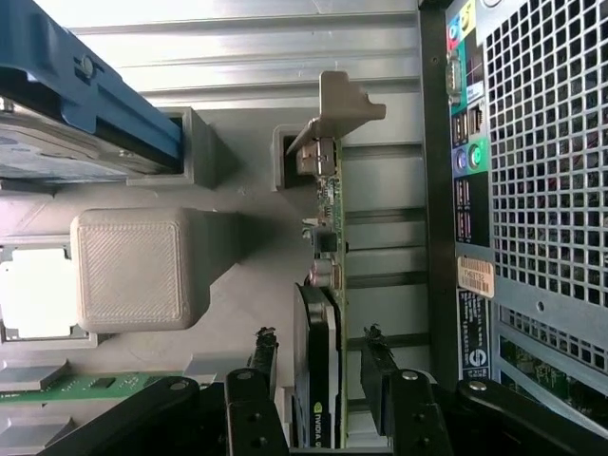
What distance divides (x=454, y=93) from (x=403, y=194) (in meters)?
0.063

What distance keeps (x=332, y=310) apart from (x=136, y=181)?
11.2 centimetres

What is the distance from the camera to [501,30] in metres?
0.158

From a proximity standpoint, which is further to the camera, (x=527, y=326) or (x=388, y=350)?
(x=527, y=326)

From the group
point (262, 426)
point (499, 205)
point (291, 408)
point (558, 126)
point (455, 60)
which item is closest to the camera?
point (262, 426)

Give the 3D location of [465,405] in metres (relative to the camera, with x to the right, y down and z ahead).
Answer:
(0.041, 0.043, 0.093)

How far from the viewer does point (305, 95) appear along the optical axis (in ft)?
0.742

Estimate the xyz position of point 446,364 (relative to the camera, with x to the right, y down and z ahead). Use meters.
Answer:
(0.085, 0.078, 0.221)

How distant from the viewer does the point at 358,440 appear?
9.34 inches

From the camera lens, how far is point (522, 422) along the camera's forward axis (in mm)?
81

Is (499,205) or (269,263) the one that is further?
(269,263)

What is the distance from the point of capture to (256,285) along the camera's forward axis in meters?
0.226

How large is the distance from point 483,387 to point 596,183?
73 millimetres

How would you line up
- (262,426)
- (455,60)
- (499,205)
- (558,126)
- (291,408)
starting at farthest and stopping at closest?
(291,408) → (455,60) → (499,205) → (558,126) → (262,426)

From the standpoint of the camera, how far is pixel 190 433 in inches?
3.62

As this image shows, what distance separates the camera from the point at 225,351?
0.744ft

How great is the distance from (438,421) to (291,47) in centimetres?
21.3

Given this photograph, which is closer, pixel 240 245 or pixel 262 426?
pixel 262 426

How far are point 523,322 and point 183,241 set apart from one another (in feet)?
0.572

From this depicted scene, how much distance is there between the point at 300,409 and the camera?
6.72 inches

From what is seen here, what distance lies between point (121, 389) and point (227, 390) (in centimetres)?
14.5

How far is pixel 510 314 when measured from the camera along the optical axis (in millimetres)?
199

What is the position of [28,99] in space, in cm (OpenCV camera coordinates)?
(-6.0, -2.9, 8.1)
